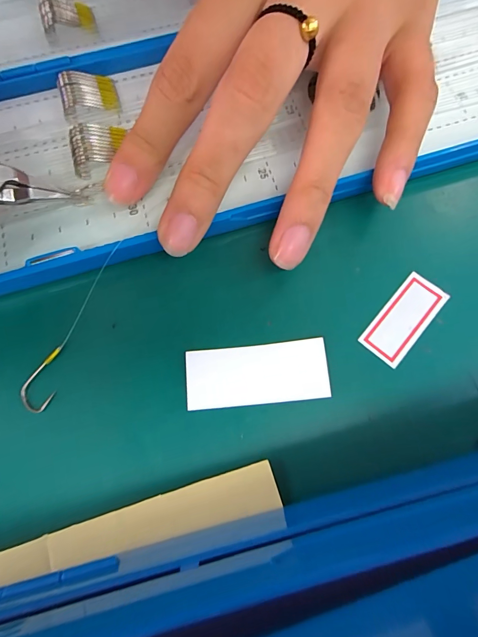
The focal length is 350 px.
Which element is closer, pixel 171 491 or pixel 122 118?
pixel 171 491

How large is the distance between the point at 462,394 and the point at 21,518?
14.5cm

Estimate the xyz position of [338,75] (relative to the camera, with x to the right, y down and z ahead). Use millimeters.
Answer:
(30, -73, 105)

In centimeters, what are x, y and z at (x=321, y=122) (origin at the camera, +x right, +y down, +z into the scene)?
(2.5, -6.0, 10.7)

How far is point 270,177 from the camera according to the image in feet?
0.437

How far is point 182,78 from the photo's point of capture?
116 mm

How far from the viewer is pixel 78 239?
0.127m

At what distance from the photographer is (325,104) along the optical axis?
10.6 centimetres

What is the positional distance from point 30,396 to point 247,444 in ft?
0.239

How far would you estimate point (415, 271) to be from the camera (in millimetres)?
126

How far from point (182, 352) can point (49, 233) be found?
67 mm

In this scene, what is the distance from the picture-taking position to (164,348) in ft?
0.393

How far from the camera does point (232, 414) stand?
0.371ft

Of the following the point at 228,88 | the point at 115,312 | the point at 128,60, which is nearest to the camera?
the point at 228,88

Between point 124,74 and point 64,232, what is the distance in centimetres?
7.5

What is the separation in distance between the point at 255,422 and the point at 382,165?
0.095m

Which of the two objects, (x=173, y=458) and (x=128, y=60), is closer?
(x=173, y=458)

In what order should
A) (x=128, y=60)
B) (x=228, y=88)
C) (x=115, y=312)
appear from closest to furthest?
(x=228, y=88), (x=115, y=312), (x=128, y=60)

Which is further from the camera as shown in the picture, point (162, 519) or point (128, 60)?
point (128, 60)

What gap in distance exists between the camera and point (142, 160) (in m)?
0.121

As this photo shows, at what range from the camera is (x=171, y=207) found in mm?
112

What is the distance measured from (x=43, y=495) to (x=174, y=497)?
41 mm

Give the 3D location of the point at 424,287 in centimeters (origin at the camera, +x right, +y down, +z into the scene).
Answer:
(6.6, -1.1, 12.4)
